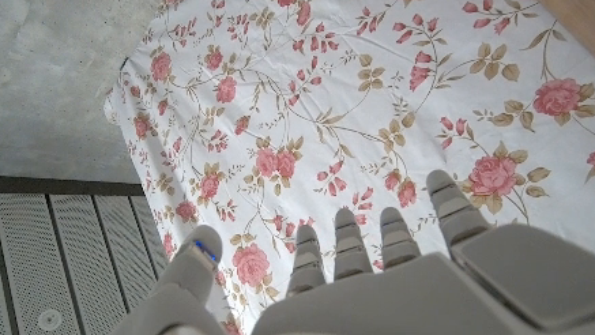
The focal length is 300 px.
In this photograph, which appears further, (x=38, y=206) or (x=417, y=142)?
(x=38, y=206)

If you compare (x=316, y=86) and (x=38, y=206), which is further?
(x=38, y=206)

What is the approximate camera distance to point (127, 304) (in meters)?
1.281

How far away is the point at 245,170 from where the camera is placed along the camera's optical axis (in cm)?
66.8

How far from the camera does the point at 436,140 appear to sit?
0.500m

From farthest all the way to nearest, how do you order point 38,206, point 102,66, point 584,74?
point 38,206 > point 102,66 > point 584,74

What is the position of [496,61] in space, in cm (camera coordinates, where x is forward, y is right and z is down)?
(47.9, 29.0, -13.9)

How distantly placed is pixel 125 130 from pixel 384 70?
2.537 ft

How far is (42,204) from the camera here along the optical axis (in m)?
1.261

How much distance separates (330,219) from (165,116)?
0.539 m

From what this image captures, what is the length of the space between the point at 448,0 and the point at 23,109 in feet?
4.338

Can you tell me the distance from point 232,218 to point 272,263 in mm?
136

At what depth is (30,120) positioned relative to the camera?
1086 mm

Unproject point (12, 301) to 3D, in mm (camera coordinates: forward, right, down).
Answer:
(986, -1020, 441)

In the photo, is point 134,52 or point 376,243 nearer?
point 376,243

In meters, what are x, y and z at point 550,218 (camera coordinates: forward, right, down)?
(0.421, 0.336, 0.065)

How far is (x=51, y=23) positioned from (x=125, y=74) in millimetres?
238

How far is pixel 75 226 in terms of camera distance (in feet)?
4.319

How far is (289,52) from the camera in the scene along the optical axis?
660mm

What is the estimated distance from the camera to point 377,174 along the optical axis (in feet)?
1.750

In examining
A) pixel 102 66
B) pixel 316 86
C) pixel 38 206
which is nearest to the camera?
pixel 316 86

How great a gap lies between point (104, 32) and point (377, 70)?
93.1 cm

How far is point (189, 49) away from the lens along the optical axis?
32.22 inches
